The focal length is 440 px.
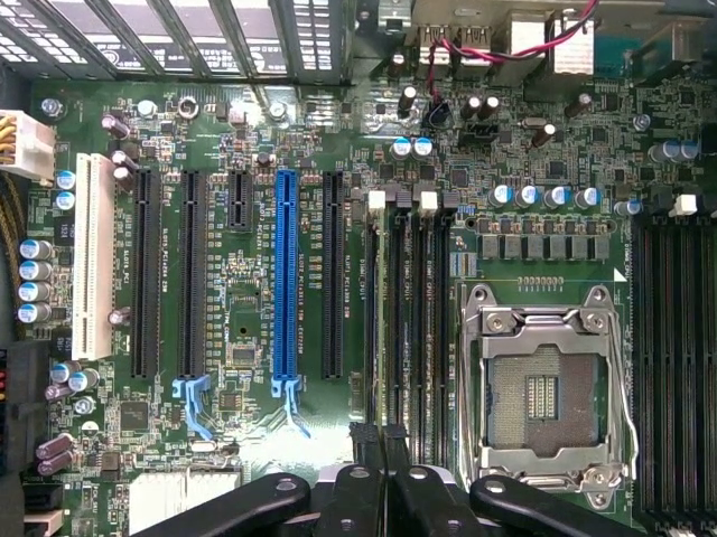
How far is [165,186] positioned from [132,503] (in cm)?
13.8

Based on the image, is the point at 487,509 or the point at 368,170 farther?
the point at 368,170

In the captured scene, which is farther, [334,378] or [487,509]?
[334,378]

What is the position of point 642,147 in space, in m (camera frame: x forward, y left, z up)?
(0.210, -0.137, 0.061)

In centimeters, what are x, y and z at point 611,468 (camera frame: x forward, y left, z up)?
(20.0, -11.6, -8.9)

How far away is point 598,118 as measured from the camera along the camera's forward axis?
0.686ft

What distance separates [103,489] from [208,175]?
148 millimetres

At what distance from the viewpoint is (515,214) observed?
0.205 m

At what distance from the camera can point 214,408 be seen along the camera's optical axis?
197mm

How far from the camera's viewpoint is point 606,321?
0.660 ft

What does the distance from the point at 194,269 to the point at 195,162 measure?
4.9cm

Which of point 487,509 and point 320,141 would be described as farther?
point 320,141

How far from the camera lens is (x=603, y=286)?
206 millimetres

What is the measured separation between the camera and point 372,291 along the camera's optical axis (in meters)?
0.201

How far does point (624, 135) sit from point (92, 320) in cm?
25.5

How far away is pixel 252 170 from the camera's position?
0.201 metres

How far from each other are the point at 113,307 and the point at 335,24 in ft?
0.492

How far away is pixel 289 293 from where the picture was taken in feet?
0.638

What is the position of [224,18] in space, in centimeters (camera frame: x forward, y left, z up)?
(15.4, 4.7, 9.0)

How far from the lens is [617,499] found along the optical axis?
8.01 inches

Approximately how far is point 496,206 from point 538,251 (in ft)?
0.092
